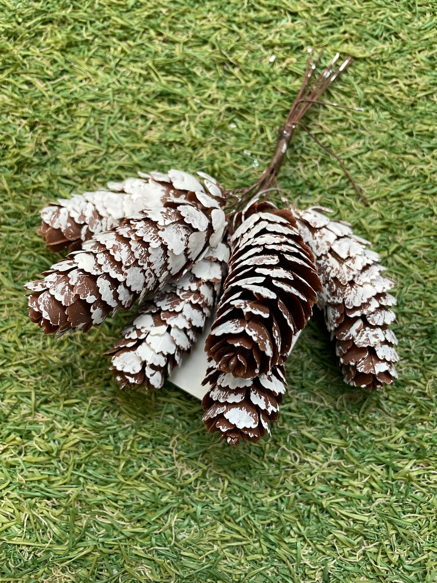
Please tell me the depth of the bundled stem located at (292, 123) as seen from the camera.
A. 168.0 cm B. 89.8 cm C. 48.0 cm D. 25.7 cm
D
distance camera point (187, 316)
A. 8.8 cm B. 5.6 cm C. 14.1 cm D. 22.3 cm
D
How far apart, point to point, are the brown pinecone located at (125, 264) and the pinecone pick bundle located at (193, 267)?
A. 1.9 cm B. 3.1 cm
B
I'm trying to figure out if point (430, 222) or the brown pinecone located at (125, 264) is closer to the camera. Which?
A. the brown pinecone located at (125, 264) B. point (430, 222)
A
